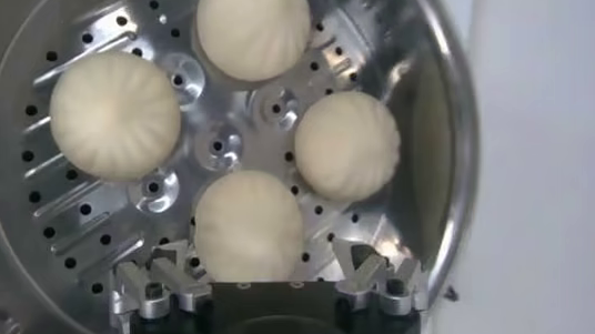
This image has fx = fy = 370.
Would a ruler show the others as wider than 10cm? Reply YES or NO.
NO.

